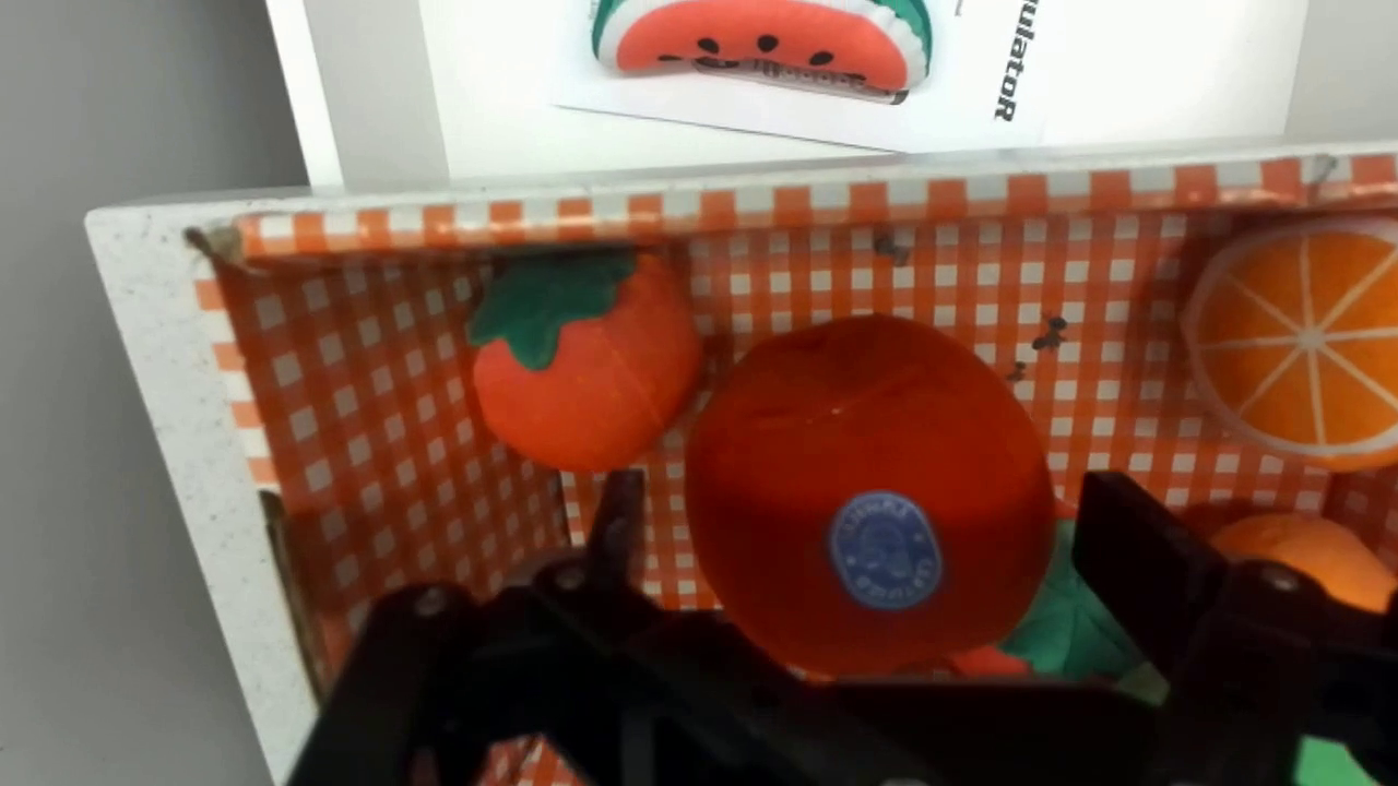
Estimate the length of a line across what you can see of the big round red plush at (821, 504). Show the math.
Actual size ≈ 7.7 cm
Edges: (690, 531), (1045, 460)
Apparent size = √((1045 − 690)² + (531 − 460)²) = 362 px
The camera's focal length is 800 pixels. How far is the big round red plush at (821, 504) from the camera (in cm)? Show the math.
Depth = focal length × actual size ÷ apparent size = 800 × 7.7 ÷ 362 = 17.0 cm
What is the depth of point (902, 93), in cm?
34.4
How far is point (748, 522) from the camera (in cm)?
16.2
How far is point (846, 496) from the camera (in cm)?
15.4
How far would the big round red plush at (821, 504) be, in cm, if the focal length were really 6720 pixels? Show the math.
Depth = focal length × actual size ÷ apparent size = 6720 × 7.7 ÷ 362 = 142.9 cm
